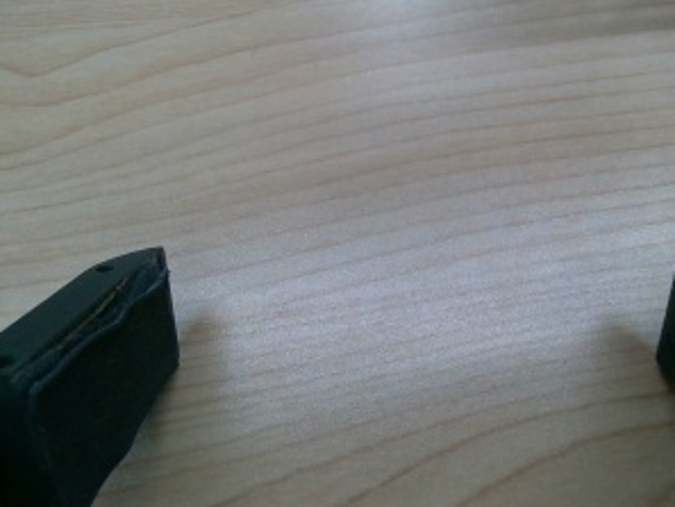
A string stretched from point (87, 387) to point (648, 62) would measure 150 mm.
Of point (87, 387) and point (603, 62), the camera is farther from point (603, 62).
The camera is separated from point (262, 474) by 92 mm.
Point (78, 351) appears at a camera distance of 62 mm.
Between point (192, 51) and point (414, 337), the object deeper in the scene is point (192, 51).
Straight-line distance, point (414, 337) to point (192, 51): 97 mm.
Between point (603, 62) and point (78, 351), the distance is 139 mm.
The image puts point (648, 62) at a depth of 129 mm.
